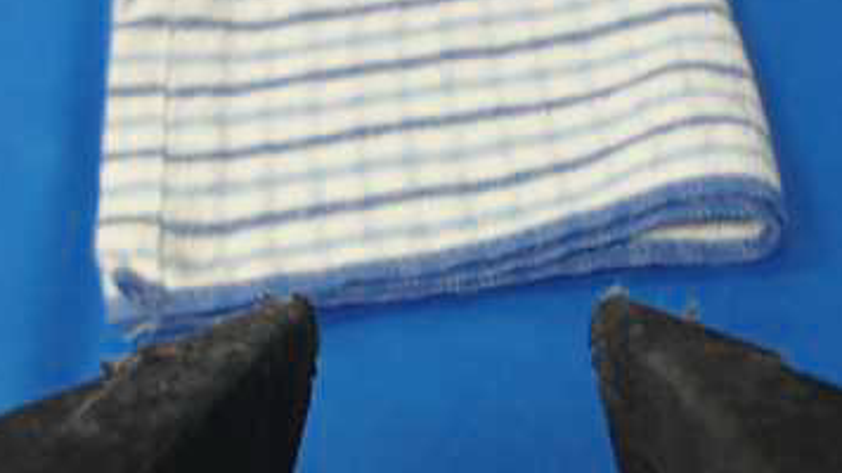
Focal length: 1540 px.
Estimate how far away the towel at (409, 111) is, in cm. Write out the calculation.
Actual size ≈ 17.9 cm
Edges: (106, 148), (749, 71)
Apparent size = √((749 - 106)² + (148 - 71)²) = 648 px
Distance = focal length × actual size / apparent size = 1540 × 17.9 / 648 = 42.5 cm
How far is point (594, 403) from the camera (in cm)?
36.6
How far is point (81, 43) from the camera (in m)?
0.476
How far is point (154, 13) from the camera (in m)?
0.466
